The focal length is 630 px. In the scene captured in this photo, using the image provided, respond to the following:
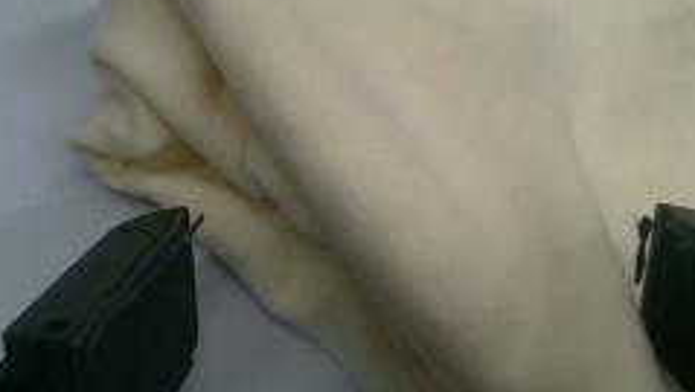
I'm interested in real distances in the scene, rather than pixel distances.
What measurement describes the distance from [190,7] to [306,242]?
0.128 ft

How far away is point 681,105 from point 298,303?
0.08 m

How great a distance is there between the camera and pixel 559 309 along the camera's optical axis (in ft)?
0.25

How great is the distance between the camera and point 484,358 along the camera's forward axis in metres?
0.07

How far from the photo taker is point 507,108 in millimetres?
100

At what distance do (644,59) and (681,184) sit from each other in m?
0.04

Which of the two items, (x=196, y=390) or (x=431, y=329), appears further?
(x=196, y=390)

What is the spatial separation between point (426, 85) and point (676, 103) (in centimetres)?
5.8

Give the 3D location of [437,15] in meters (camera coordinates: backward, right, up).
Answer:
(-0.113, 0.016, 0.032)

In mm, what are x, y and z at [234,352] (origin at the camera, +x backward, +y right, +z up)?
(-110, -20, -28)

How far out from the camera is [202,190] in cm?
10.7

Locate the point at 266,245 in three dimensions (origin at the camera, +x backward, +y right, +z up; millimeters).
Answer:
(-105, -14, -8)

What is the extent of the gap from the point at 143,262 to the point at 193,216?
0.03 m

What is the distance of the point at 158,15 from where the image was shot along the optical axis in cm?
10.0

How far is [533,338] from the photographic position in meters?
0.07

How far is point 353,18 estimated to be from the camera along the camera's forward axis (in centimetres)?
10.3

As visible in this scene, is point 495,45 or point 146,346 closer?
point 146,346

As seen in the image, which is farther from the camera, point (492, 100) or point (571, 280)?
point (492, 100)

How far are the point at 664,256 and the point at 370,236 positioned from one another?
0.130ft

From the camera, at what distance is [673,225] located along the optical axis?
8.4 centimetres

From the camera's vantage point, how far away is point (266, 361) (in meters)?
0.11
